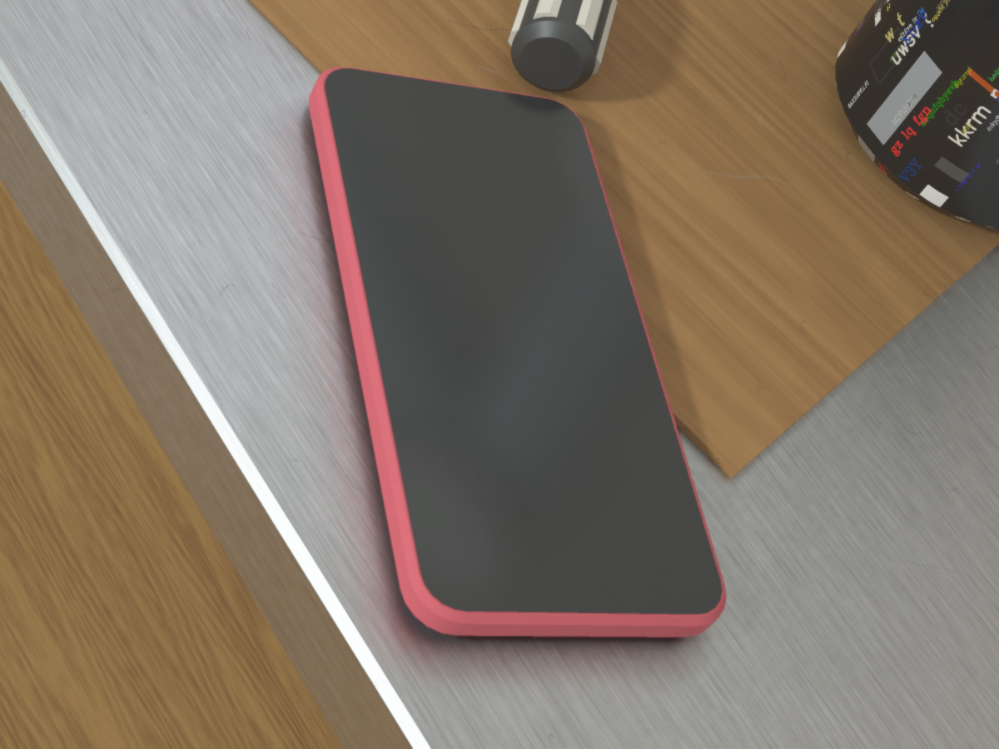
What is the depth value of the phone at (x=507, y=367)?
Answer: 40.4 cm.
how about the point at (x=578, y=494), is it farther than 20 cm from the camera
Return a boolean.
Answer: True
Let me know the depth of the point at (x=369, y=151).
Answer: 42.8 cm.
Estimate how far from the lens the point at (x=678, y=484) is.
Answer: 40.3 cm.
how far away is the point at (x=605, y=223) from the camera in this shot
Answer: 44.7 cm.
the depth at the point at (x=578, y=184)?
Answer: 45.1 cm.
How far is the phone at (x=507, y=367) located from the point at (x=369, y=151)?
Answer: 6.7 cm.
